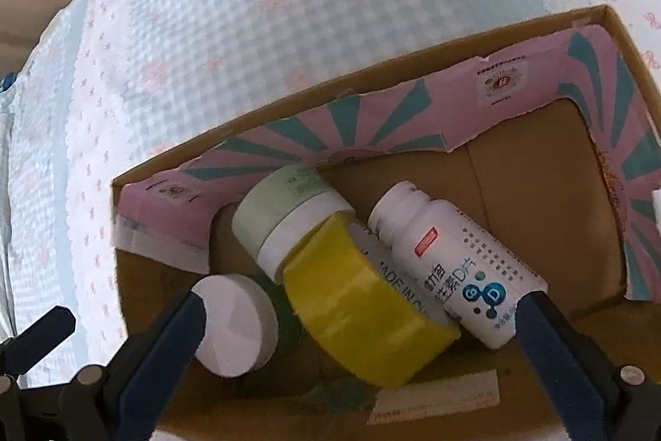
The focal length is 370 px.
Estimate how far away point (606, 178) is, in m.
0.189
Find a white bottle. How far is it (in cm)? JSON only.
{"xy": [459, 260], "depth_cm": 18.2}
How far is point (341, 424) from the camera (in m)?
0.161
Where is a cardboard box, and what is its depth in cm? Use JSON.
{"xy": [658, 112], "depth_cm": 11.3}
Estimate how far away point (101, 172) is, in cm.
37.4
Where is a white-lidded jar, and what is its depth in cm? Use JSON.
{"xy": [235, 332], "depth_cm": 21.3}
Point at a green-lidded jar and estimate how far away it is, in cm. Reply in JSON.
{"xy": [290, 212], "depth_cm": 20.2}
